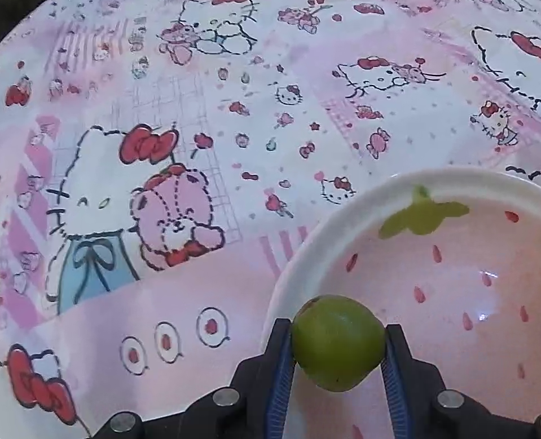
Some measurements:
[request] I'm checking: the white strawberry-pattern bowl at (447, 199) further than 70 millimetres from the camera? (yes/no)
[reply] Yes.
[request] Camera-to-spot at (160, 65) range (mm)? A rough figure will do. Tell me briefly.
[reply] That's 255 millimetres.
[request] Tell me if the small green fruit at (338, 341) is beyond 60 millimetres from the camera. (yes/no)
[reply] Yes.
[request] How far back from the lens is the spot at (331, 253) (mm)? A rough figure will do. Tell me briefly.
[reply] It's 152 millimetres away.
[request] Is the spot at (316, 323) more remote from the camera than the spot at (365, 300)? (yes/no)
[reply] No.
